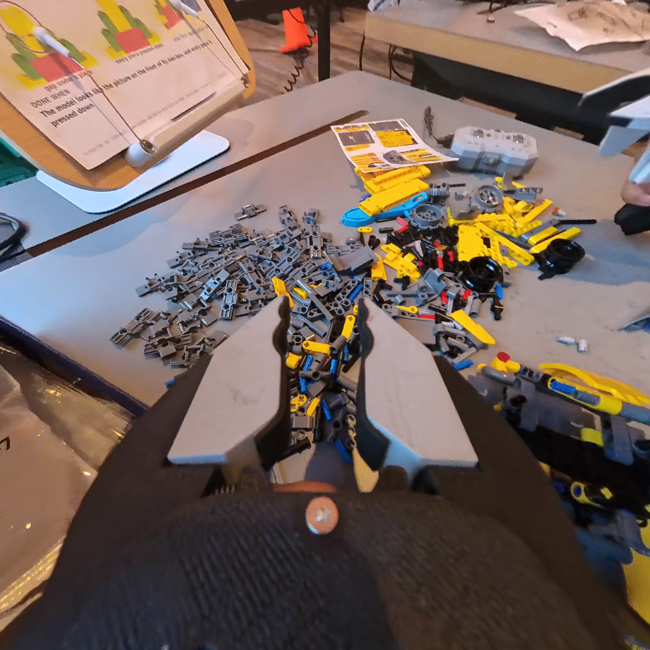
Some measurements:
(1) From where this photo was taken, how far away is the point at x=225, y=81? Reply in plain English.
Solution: Looking through the camera, the point at x=225, y=81 is about 0.345 m away.
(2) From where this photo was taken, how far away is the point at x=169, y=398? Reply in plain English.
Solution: Looking through the camera, the point at x=169, y=398 is about 0.078 m away.
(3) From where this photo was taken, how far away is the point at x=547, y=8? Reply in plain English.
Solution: Looking through the camera, the point at x=547, y=8 is about 0.437 m away.
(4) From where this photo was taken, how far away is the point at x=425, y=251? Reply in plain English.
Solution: Looking through the camera, the point at x=425, y=251 is about 0.280 m away.
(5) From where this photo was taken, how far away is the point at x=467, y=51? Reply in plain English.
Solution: Looking through the camera, the point at x=467, y=51 is about 0.460 m away.
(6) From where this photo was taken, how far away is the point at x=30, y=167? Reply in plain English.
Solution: Looking through the camera, the point at x=30, y=167 is about 1.217 m away.
